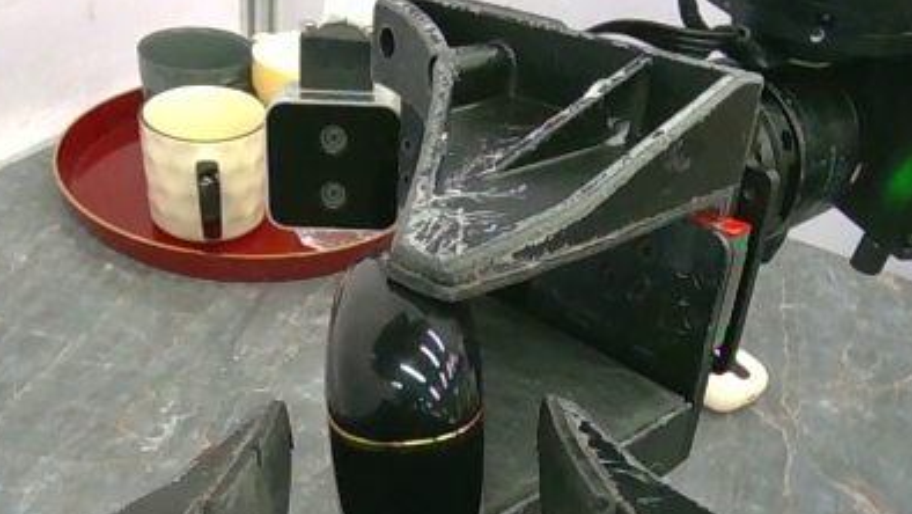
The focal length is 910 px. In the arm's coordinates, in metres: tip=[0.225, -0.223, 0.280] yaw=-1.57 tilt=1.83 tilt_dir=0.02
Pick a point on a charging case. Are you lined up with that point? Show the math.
Charging case: at (403, 424)
Spot straight below the gripper: (415, 424)
Offset right in the image ≈ -0.003 m
Offset up in the image ≈ -0.018 m
Image right, in the arm's axes = (cos(yaw), sin(yaw)) = (cos(-1.57), sin(-1.57)) = (0.001, -1.000)
Image up, in the arm's axes = (-sin(yaw), cos(yaw)) = (1.000, 0.001)
Move = offset right × image right + offset up × image up = -0.003 × (0.001, -1.000) + (-0.018) × (1.000, 0.001) = (-0.018, 0.003) m
Target = tip + move = (0.225, -0.223) + (-0.018, 0.003) = (0.207, -0.220) m
Distance to move = √((-0.018)² + 0.003²) = 0.018 m
Lined up (within 0.02 m)? 0.018 < 0.02, so yes
